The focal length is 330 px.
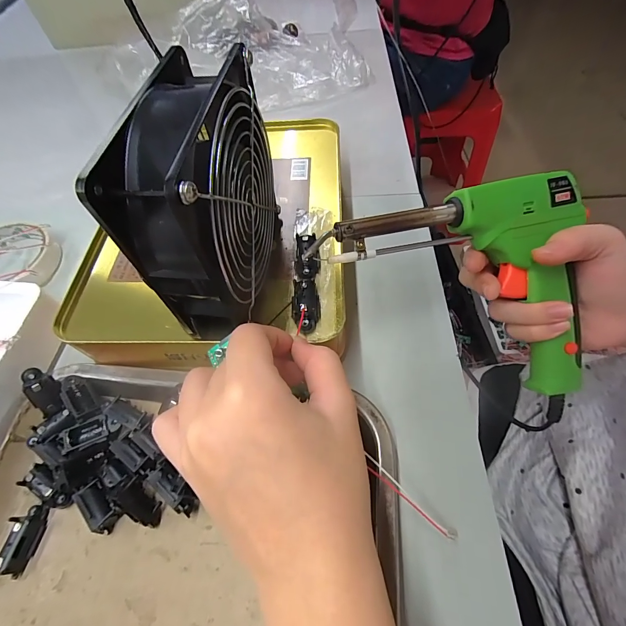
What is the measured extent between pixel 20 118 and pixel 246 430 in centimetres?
64.8

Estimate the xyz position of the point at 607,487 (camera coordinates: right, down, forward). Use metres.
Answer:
(0.235, 0.139, 0.276)

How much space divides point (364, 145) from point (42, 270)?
35.5cm

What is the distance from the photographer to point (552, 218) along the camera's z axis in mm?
221

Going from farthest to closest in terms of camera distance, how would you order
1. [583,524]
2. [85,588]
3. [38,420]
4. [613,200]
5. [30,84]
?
[613,200] > [30,84] > [583,524] > [38,420] > [85,588]

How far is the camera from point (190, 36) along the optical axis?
0.449 metres

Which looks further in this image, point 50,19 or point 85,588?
point 50,19

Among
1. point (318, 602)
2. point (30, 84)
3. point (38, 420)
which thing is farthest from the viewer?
point (30, 84)

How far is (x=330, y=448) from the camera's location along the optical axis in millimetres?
133

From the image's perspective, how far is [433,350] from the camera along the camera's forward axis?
0.262m

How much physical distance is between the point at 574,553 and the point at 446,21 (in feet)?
3.010

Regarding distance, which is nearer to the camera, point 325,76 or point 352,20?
point 325,76

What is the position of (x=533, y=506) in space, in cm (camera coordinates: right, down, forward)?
(20.4, 18.0, 32.0)

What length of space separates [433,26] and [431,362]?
822 millimetres

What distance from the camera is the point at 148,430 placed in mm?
225

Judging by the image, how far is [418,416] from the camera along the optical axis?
0.236 meters

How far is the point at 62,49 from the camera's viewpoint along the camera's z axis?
561mm

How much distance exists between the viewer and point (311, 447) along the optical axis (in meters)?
0.129

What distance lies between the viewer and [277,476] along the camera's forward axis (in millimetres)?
124

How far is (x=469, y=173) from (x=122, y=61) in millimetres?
1016

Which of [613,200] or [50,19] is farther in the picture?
[613,200]

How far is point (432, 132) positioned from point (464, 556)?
96.9cm

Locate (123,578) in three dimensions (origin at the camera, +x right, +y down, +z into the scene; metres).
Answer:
(-0.110, 0.154, 0.196)
